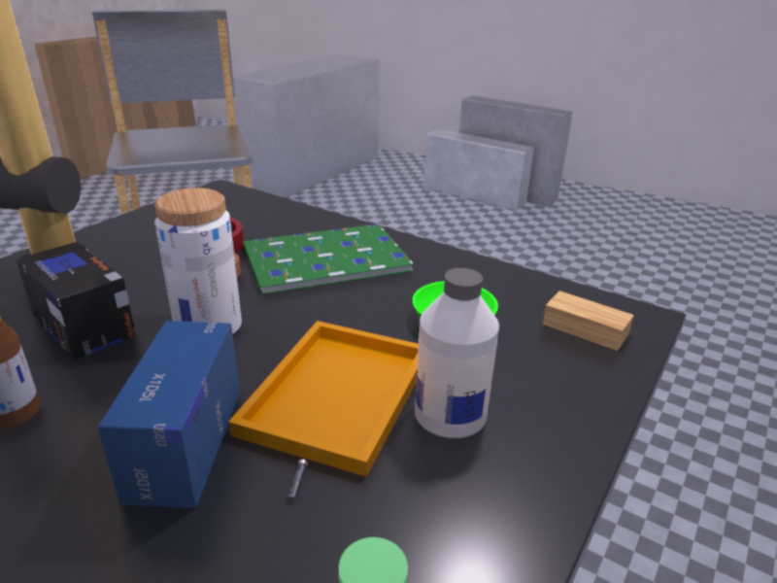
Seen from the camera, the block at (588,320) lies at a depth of 64.5 cm.
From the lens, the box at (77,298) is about 58.0 cm away.
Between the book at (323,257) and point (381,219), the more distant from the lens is point (381,219).
